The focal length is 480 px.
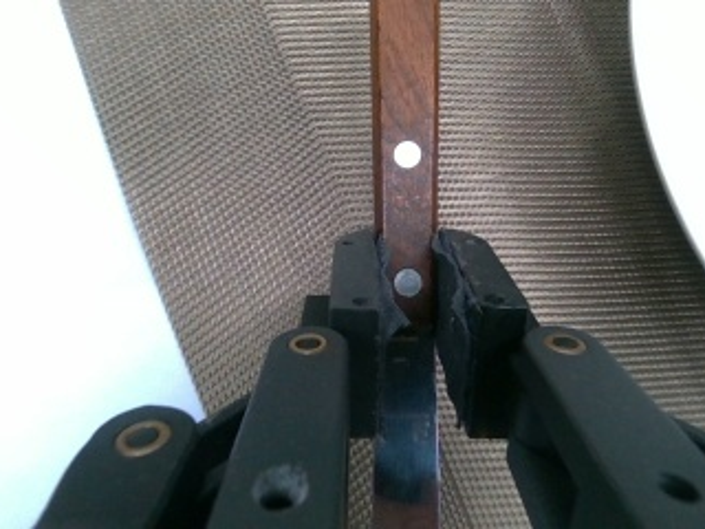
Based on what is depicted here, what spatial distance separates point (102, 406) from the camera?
0.131m

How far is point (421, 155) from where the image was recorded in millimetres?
95

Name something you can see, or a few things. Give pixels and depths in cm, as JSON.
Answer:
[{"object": "knife", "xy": [406, 142], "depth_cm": 9.4}]

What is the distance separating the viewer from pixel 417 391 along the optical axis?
0.308ft

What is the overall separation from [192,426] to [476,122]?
119 mm

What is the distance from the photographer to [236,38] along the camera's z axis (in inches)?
5.67

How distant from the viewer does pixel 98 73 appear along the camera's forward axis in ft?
0.460

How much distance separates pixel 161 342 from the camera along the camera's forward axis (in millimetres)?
134

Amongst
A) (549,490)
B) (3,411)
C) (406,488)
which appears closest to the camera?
(549,490)

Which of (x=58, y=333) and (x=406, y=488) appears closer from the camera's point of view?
(x=406, y=488)

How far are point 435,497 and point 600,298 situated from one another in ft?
0.268

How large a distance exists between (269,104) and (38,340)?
93mm

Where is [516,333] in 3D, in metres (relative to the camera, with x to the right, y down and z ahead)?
(0.026, 0.011, 0.076)

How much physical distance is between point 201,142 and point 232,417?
9.5 cm

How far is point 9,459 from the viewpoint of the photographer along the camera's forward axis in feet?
0.424

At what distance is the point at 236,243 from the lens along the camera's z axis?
13.7cm

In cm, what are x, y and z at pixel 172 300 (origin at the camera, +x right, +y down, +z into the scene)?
(-5.0, 1.0, 13.5)

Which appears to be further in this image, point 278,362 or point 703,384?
point 703,384
